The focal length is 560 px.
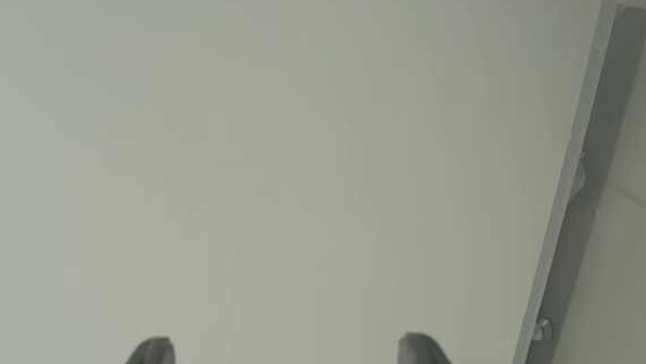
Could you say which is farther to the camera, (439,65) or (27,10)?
(439,65)

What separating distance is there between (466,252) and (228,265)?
0.325 meters

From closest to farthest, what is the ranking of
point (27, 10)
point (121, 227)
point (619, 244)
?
point (27, 10) → point (121, 227) → point (619, 244)

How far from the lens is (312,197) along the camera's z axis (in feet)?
2.349

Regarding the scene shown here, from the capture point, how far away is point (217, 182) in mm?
690

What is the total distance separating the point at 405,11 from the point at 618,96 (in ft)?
1.069

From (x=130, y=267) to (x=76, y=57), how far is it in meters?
0.254

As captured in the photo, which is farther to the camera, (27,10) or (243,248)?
(243,248)

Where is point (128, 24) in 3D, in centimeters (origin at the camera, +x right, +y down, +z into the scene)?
(-20.9, -16.6, 62.9)

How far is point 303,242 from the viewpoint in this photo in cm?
73.2

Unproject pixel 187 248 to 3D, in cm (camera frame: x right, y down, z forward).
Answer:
(-17.5, 8.5, 70.9)

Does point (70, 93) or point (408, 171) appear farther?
point (408, 171)

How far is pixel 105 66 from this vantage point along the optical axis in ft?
2.088

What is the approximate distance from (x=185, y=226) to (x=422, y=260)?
0.321 m

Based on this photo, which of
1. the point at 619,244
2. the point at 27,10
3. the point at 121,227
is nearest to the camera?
the point at 27,10

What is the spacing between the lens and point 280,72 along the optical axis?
66.9 centimetres

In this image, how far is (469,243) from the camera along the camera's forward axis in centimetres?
77.0

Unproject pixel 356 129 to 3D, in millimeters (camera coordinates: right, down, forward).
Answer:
(39, -60, 701)

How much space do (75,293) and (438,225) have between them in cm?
48.9

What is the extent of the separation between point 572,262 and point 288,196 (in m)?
0.458

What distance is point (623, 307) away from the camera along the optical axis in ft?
2.419

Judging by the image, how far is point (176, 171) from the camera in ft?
2.230

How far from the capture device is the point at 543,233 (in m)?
0.782
